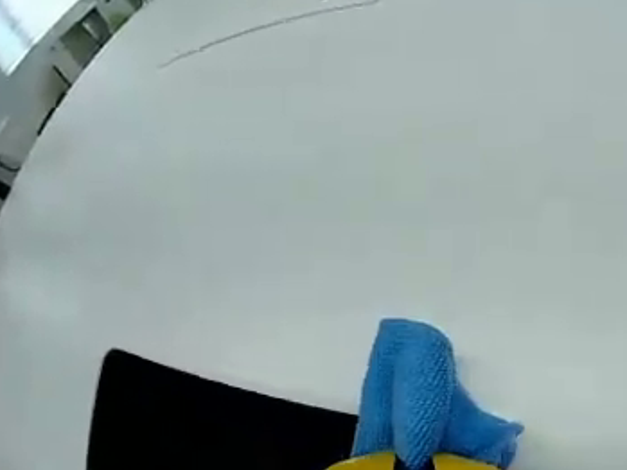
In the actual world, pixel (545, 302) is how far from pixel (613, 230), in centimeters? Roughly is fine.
around 5 cm
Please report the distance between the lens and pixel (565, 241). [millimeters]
around 147 mm
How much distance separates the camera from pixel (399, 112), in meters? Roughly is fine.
around 0.23 m
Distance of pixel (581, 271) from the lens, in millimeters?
around 137 mm
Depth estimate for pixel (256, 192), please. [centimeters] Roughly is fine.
around 24 cm
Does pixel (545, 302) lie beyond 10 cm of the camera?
yes
